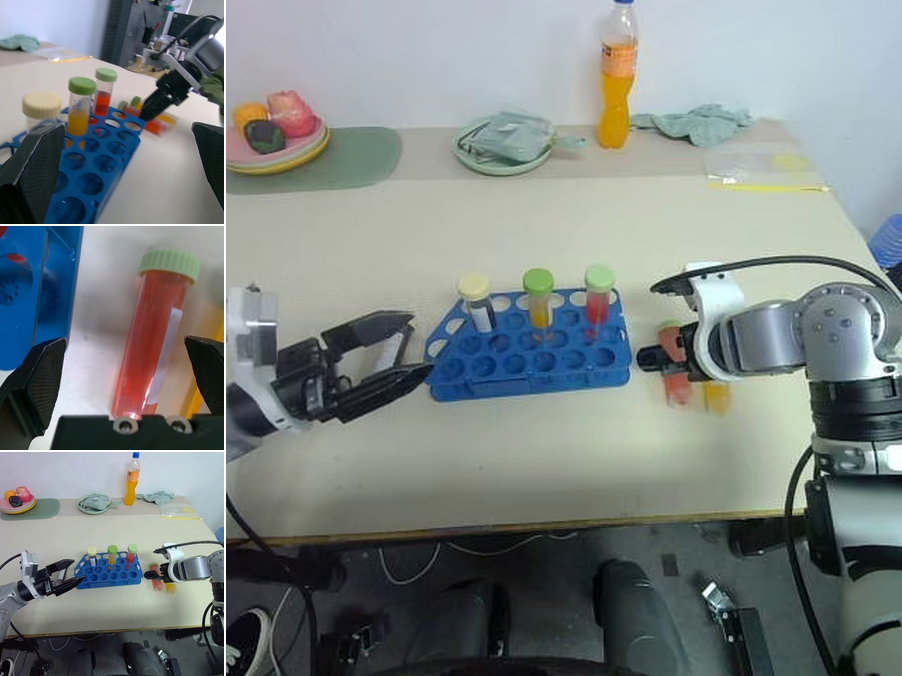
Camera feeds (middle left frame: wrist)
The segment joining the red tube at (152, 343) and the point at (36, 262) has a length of 2.9in.
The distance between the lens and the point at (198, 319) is 4.9in.
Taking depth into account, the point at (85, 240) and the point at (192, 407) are 5.4in apart.
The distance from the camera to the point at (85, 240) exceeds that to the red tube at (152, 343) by 1.0in.
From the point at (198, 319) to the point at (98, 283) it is 2.9in.
